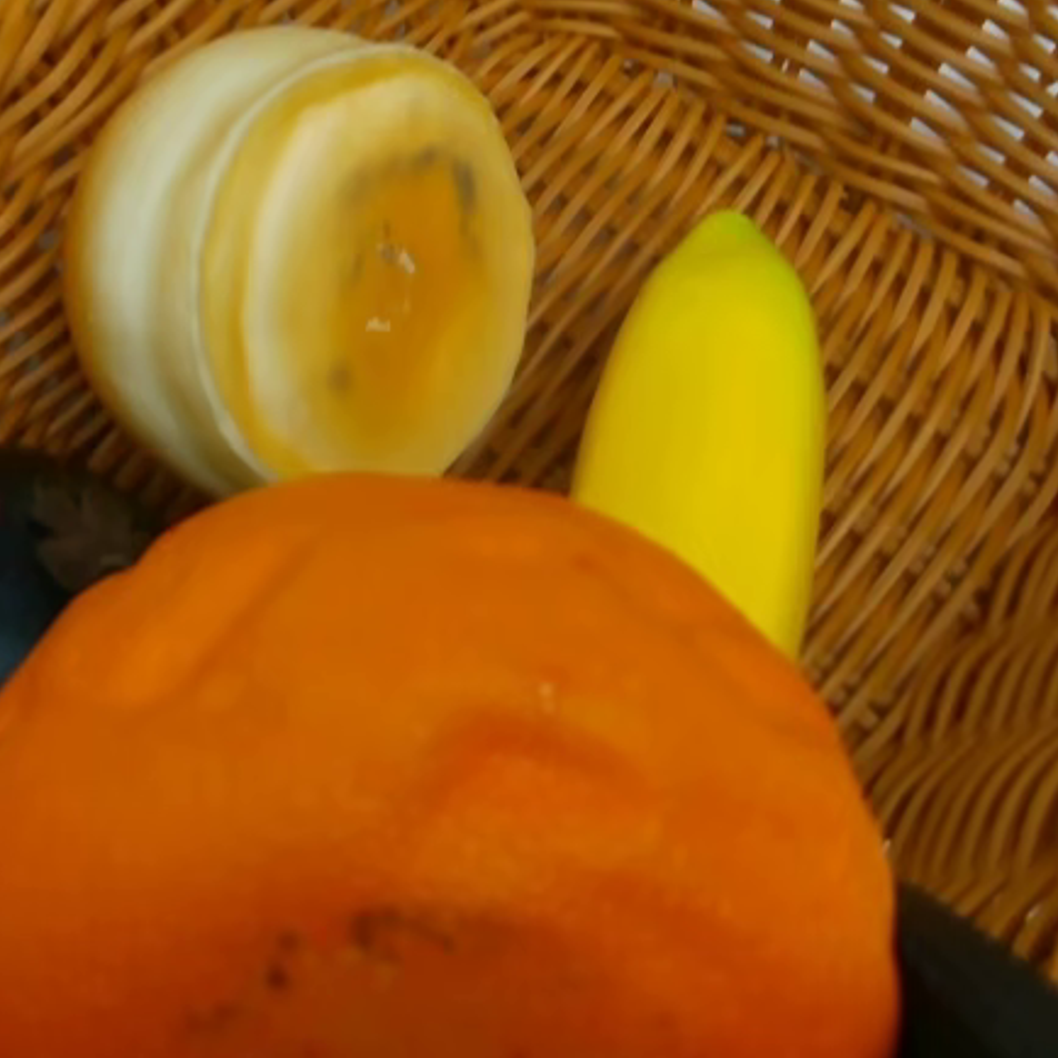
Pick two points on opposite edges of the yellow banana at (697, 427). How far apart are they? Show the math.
Actual size ≈ 3.2 cm
Edges: (591, 416), (824, 442)
Apparent size = √((824 - 591)² + (442 - 416)²) = 234 px
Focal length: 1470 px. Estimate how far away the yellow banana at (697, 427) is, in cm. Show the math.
Distance from the camera = focal length × actual size / apparent size = 1470 × 3.2 / 234 = 20.1 cm
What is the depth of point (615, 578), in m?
0.10
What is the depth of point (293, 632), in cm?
9.5
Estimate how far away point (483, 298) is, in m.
0.21
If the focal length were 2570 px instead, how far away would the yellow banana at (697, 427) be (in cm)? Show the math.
Distance from the camera = focal length × actual size / apparent size = 2570 × 3.2 / 234 = 35.1 cm
